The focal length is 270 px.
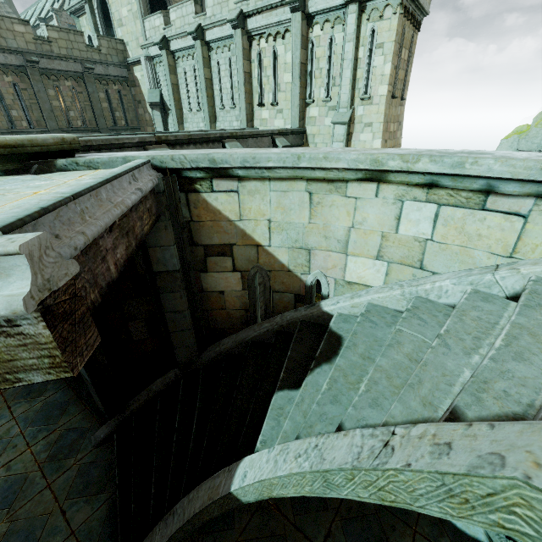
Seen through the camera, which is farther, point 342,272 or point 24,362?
point 342,272

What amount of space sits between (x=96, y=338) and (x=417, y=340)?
96.8 inches

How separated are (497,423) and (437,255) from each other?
2.63 metres

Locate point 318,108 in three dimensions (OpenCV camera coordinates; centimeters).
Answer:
(245, -830, 1388)

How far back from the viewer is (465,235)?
2891mm

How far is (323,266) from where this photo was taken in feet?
13.1

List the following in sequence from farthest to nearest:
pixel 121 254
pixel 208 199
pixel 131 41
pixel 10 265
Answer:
pixel 131 41
pixel 208 199
pixel 121 254
pixel 10 265

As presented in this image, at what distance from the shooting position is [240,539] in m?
3.65

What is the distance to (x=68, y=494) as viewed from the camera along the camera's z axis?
4.15 m

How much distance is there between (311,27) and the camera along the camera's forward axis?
12.6 meters

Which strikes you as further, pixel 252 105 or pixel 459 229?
pixel 252 105

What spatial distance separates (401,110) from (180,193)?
1515 cm

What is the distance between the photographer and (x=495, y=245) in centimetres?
275

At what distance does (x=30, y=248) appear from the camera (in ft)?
3.59

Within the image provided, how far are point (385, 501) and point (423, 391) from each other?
756mm

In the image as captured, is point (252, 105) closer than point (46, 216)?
No

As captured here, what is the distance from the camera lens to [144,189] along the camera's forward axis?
2740 millimetres

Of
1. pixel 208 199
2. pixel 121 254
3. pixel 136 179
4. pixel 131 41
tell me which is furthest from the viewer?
pixel 131 41

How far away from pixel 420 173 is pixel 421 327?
1.59 m

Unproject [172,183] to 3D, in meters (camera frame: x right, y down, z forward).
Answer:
(-1.26, -1.12, 3.46)

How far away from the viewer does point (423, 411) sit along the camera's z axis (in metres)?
1.55

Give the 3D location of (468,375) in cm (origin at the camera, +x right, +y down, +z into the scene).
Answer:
(128, 68, 175)

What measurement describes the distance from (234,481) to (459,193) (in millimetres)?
3407
